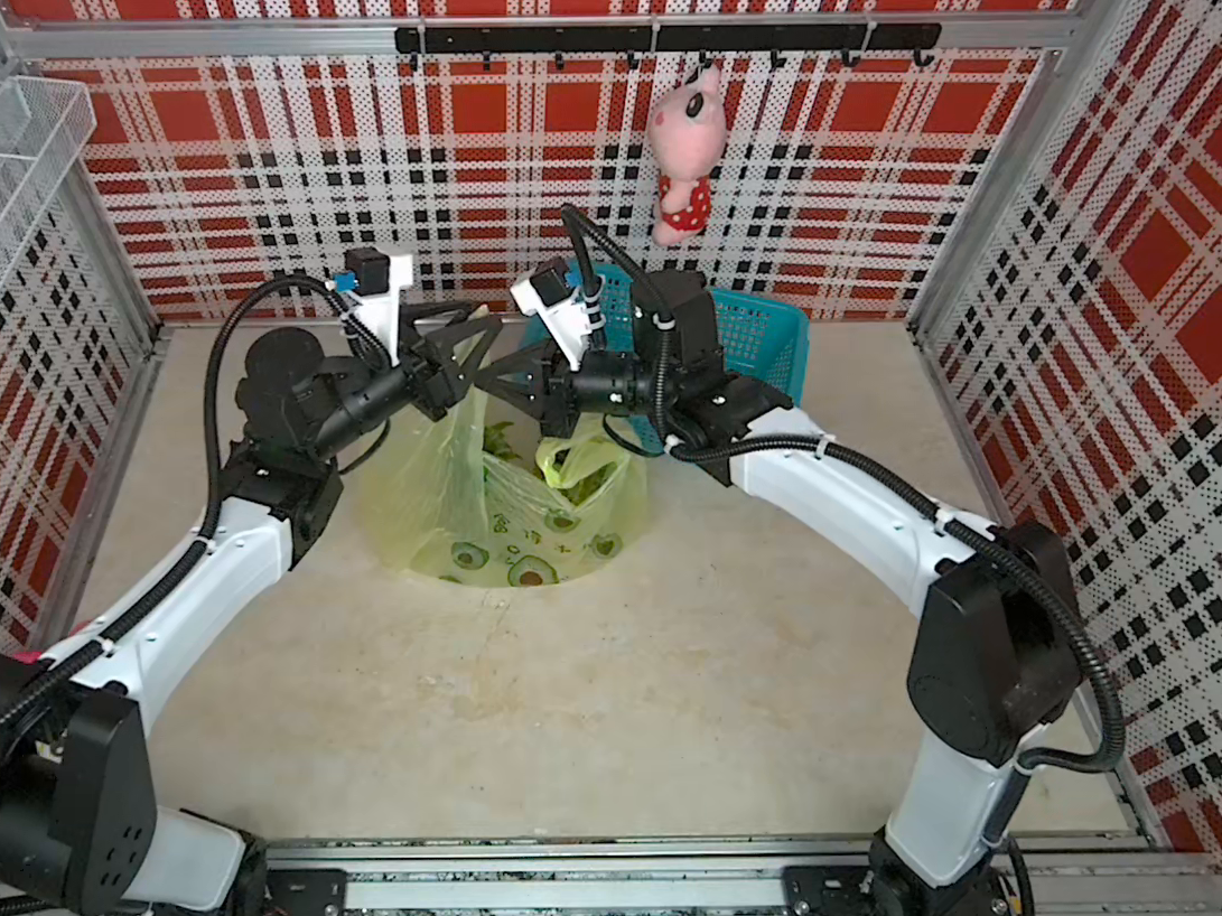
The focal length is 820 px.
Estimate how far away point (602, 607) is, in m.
0.953
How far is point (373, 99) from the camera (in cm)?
99.9
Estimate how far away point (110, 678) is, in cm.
44.9
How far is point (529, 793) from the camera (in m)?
0.822
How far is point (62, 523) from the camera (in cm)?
105.9
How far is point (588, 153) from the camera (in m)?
1.070
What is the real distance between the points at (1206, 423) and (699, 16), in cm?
65.0
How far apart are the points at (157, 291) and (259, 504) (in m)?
0.767
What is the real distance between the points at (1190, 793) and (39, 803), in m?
1.005
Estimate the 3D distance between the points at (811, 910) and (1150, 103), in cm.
86.7
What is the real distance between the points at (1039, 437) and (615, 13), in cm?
72.9
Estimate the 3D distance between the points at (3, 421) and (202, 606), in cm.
57.9
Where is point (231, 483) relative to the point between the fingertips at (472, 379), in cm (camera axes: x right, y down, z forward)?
-17.5, 8.3, -16.1
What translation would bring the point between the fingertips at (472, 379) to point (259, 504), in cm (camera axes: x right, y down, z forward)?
-14.8, 9.7, -18.1
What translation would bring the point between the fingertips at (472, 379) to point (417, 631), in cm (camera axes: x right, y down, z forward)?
-6.8, 28.1, 15.2
